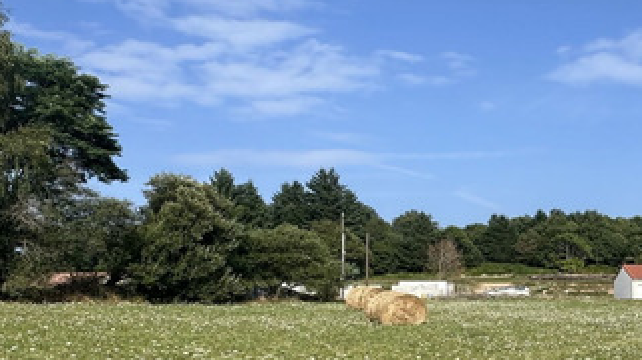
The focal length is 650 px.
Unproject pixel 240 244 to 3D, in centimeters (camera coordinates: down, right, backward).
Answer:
(643, -709, -6571)

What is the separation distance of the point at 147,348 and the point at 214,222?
40.1 meters

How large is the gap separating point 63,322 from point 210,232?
32.2 m

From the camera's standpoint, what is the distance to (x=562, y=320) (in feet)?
128

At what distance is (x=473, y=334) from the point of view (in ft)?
93.1

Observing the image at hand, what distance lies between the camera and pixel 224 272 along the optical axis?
6043 centimetres

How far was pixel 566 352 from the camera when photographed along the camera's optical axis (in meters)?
21.5

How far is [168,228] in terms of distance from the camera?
5746 centimetres

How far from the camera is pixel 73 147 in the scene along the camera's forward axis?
68.3 metres

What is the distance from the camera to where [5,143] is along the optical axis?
175ft

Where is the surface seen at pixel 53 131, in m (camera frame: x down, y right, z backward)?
(-3.52, -21.50, -63.06)

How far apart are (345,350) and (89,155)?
173 feet

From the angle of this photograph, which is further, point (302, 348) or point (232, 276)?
point (232, 276)

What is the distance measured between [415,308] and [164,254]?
2745 centimetres

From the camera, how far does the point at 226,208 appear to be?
64974 millimetres

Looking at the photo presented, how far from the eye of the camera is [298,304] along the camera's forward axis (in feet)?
196

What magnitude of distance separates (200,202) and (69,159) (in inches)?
581

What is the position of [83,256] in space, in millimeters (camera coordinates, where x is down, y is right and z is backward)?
(6368, -17700, -56363)

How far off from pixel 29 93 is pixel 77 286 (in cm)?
1876
